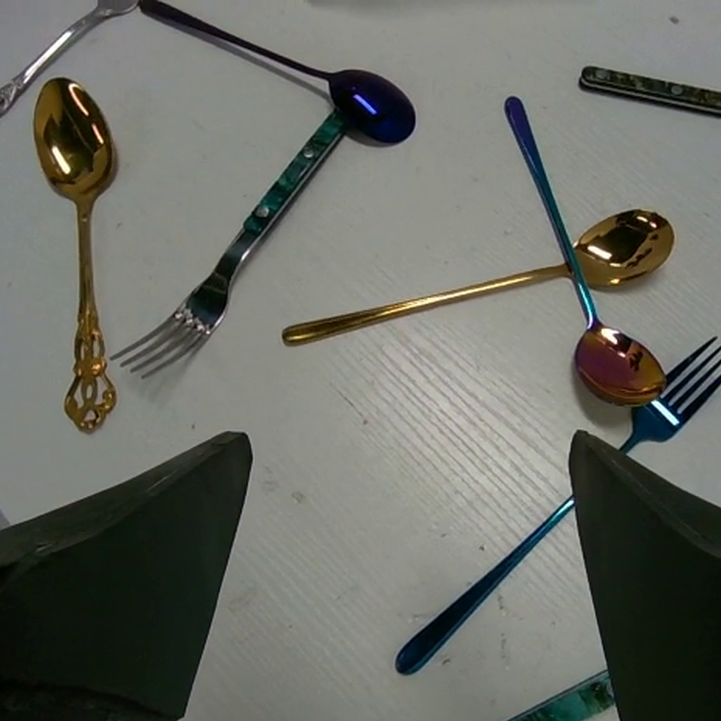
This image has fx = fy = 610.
### How deep is the ornate gold spoon near x=73, y=143 relative to the fingertips, in the gripper's pointing direction (centimetres)? Just the number.
23.2

### Does the iridescent spoon near x=614, y=365 appear on the right-hand side relative to the gripper? Reply YES or NO.
YES

### how far forward must the claw go to be level with the blue fork
In centimetres, please. Just the number.
8.8

### does the gripper need to shift right to line up with the ornate gold spoon near x=73, y=143
Reply YES or NO.
NO

### How far in the gripper's pointing direction does the iridescent spoon near x=614, y=365 lie beyond the fingertips (centimetres)? Just the number.
10.6

